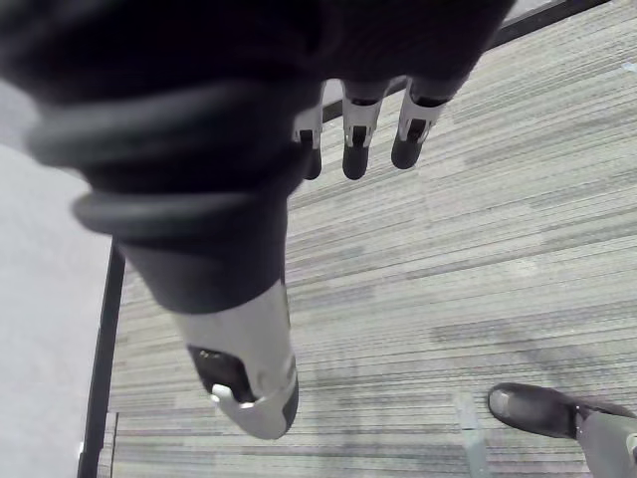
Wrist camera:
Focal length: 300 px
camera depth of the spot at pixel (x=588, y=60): 23.7 in
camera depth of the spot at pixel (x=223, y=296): 2.2 in
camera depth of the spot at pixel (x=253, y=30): 1.5 in
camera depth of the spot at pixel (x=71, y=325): 34.3 in
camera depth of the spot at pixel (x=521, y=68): 26.0 in
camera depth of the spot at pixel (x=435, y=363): 22.0 in
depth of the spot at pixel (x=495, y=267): 22.2 in
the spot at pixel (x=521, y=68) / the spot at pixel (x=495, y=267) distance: 18.2 in
